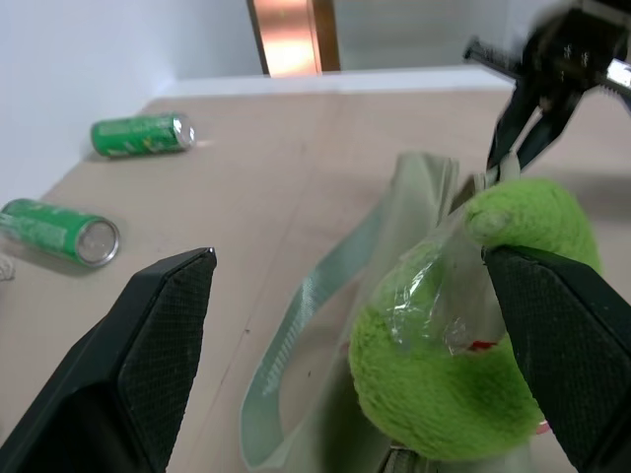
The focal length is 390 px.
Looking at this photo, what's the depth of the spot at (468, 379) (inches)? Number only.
4.0
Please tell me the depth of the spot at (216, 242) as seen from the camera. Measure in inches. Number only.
16.7
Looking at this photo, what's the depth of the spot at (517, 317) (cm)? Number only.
8.6
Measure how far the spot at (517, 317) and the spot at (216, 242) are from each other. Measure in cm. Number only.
37.1
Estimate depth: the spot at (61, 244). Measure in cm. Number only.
38.9
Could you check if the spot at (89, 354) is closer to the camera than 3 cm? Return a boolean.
False
